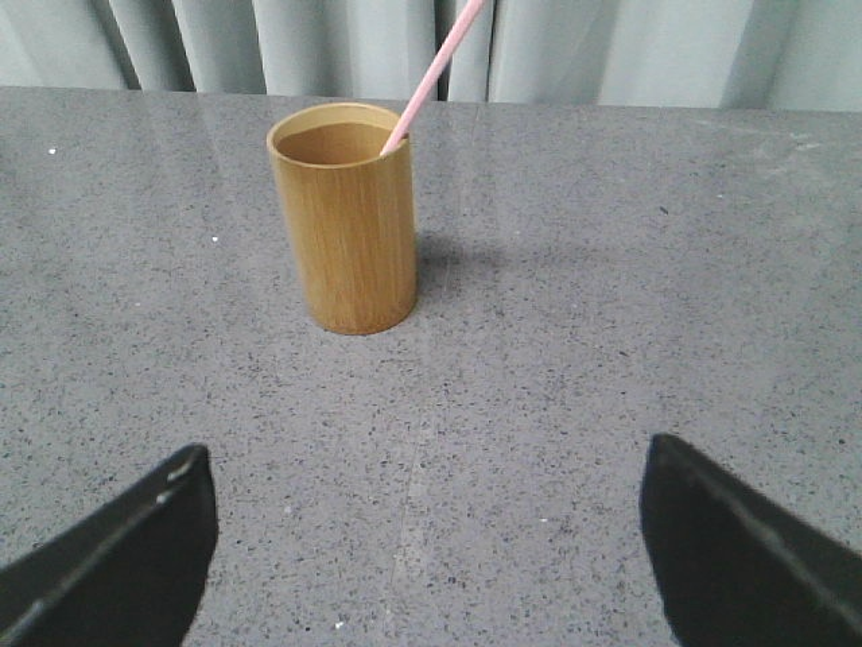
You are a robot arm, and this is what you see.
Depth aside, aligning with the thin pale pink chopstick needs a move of 0.2cm to the left and 6.3cm up.
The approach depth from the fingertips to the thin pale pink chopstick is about 27.4cm.
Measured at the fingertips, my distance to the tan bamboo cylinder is 27.5cm.
